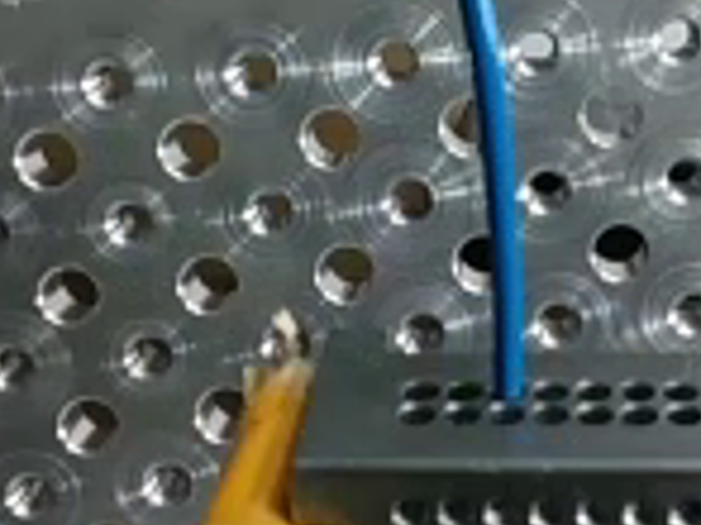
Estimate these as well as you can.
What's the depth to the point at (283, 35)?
Its depth is about 20.2 centimetres.
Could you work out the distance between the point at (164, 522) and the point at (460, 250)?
6.1 centimetres or so.
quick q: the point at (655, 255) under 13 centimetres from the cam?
No.
